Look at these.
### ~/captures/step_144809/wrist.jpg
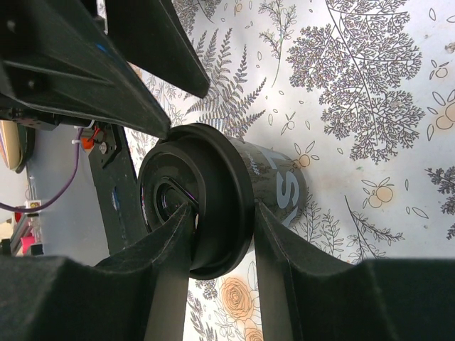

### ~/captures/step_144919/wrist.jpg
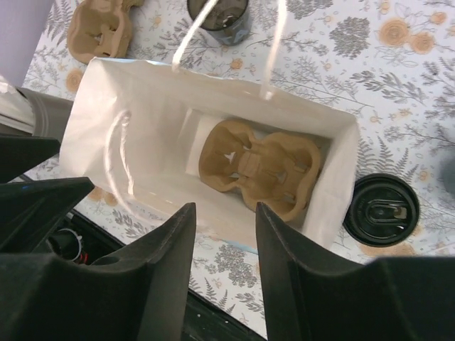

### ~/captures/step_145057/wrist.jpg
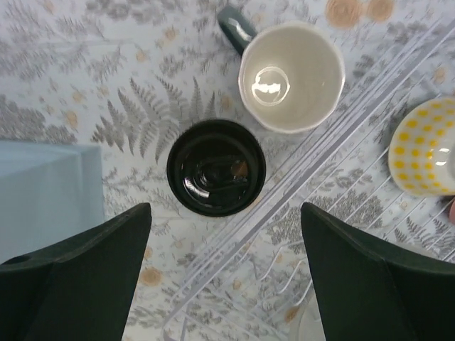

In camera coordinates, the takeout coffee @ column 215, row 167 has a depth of twenty-four centimetres.
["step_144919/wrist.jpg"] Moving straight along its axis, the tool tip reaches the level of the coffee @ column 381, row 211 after nine centimetres.
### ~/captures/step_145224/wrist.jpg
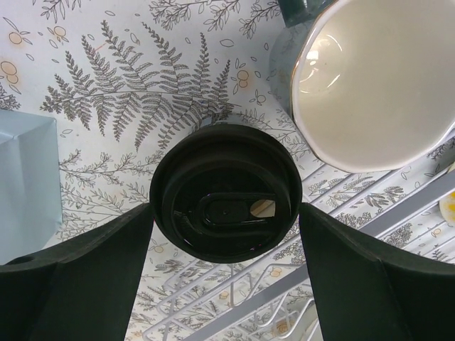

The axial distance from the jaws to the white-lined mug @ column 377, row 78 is seven centimetres.
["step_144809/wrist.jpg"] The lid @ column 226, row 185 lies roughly two centimetres from the fingertips.
